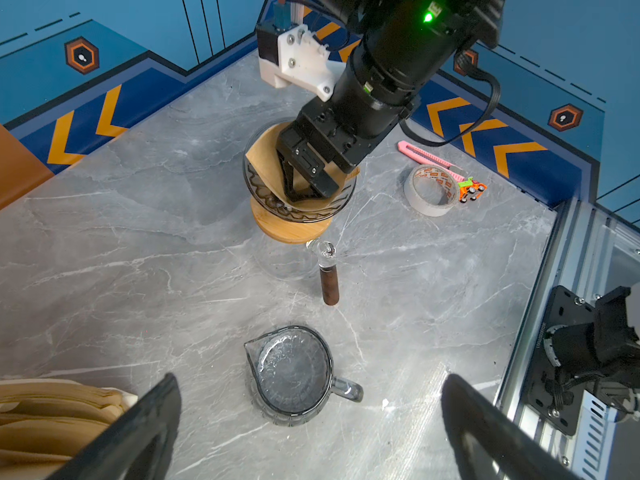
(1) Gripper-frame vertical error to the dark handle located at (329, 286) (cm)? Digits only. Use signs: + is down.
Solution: 11.6
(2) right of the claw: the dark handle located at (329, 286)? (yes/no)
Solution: yes
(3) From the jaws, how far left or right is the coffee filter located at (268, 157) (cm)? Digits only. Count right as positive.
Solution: -4.0
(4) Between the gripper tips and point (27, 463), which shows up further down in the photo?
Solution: point (27, 463)
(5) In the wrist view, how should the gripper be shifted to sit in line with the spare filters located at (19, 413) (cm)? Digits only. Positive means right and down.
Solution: (-25.8, 15.2)
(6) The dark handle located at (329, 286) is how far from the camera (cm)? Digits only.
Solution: 33.9
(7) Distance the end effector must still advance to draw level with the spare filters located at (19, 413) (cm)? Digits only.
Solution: 9.1
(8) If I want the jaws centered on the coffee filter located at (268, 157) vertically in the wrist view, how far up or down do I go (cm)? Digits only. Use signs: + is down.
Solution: -3.3
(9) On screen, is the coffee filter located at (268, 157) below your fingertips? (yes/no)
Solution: no
